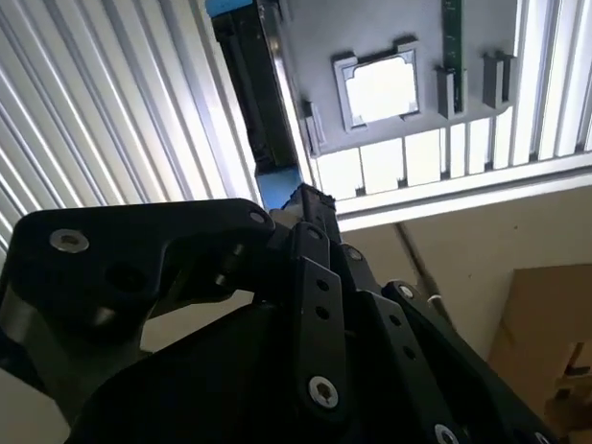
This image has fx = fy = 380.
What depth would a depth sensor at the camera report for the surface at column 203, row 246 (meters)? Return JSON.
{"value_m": 0.098}
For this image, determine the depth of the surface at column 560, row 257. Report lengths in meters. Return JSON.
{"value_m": 1.233}
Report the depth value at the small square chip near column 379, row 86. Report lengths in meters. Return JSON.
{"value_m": 0.282}
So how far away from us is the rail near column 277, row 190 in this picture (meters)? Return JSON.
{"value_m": 0.176}
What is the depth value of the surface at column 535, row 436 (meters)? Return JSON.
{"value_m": 0.078}
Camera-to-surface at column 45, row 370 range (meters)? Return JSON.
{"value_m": 0.066}
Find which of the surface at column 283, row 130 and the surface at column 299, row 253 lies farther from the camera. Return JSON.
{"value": "surface at column 283, row 130"}
